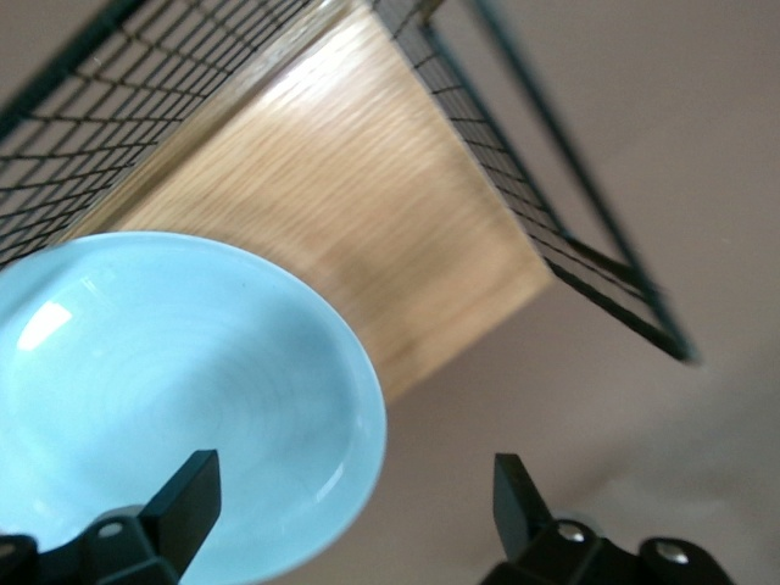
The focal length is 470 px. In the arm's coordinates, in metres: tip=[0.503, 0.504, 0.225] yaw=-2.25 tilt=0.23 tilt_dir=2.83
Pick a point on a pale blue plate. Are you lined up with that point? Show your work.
Pale blue plate: at (152, 347)
Where the gripper would land: (358, 392)
Gap right in the picture ≈ -0.087 m
Gap up in the picture ≈ 0.024 m
Picture right, in the arm's axes = (cos(yaw), sin(yaw)) = (cos(-2.25), sin(-2.25)) = (-0.628, -0.778)
Picture up, in the arm's axes = (-sin(yaw), cos(yaw)) = (0.778, -0.628)
Move = gap right × picture right + gap up × picture up = -0.087 × (-0.628, -0.778) + 0.024 × (0.778, -0.628) = (0.073, 0.053) m
Target = tip + move = (0.503, 0.504) + (0.073, 0.053) = (0.576, 0.557) m
Length of the move = √(0.073² + 0.053²) = 0.090 m
Lined up (within 0.02 m)? 0.090 ≥ 0.02, so no
